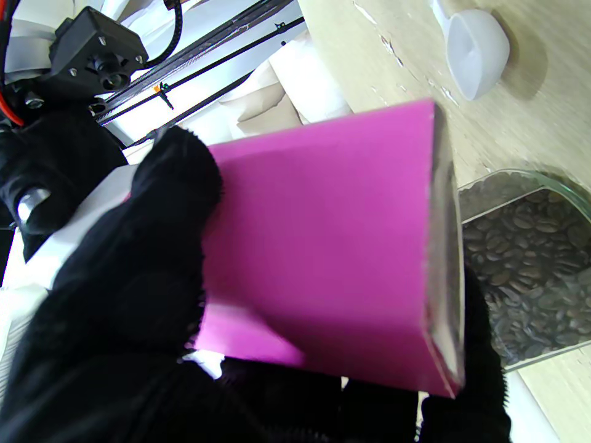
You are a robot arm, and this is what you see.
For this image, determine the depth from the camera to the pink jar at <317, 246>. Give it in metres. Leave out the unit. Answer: 0.08
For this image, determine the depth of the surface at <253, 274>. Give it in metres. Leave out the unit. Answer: 0.09
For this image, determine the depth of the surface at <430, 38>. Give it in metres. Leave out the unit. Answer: 0.29
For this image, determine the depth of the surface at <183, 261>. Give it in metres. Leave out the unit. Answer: 0.07
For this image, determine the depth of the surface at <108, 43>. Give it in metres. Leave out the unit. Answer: 0.18
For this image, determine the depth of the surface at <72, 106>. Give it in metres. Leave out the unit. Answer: 0.21
